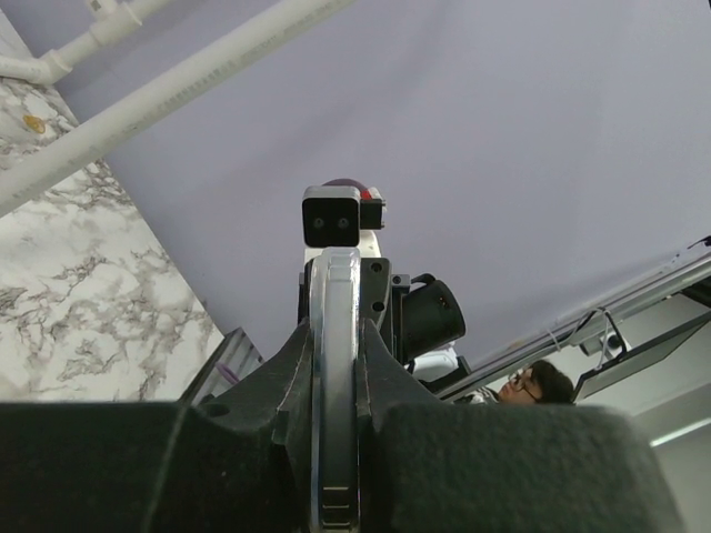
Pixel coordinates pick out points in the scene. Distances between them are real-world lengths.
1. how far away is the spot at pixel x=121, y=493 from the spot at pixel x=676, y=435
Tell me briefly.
Looks like 313.5 centimetres.
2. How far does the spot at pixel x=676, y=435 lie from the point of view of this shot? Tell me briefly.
I'd estimate 242.7 centimetres.
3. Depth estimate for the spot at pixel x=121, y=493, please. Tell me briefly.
The camera is 2.9 centimetres from the spot at pixel x=121, y=493.
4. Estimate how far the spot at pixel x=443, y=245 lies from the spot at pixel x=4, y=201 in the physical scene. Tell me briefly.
My estimate is 60.9 centimetres.
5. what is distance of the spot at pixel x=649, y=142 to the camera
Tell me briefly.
Looks like 70.7 centimetres.
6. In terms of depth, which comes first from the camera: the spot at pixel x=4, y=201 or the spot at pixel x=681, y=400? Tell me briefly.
The spot at pixel x=4, y=201 is closer to the camera.
